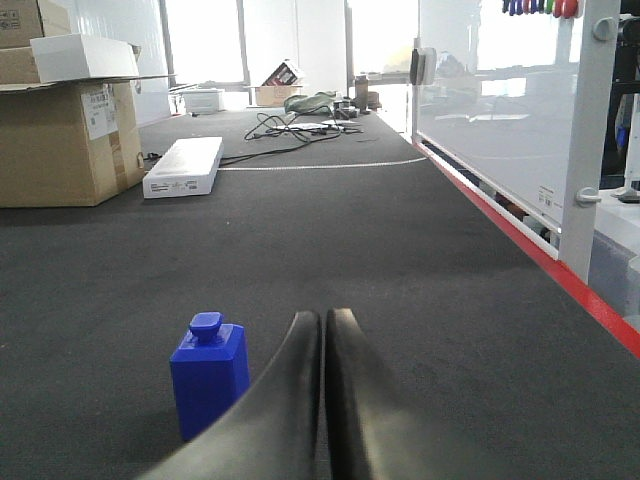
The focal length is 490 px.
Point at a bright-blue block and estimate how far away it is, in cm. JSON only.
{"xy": [210, 367], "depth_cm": 34.5}
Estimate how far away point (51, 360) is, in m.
0.478
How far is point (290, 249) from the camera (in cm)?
73.9
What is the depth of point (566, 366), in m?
0.431
